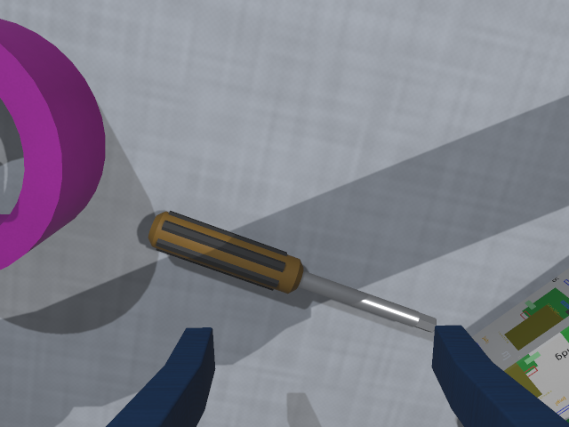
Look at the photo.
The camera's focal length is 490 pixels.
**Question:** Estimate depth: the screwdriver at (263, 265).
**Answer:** 227 millimeters.

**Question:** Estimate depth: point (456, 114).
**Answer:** 227 millimeters.

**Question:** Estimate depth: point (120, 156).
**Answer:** 230 millimeters.

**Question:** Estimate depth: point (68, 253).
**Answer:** 243 millimeters.

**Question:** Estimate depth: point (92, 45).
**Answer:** 216 millimeters.

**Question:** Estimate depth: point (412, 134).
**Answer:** 229 millimeters.

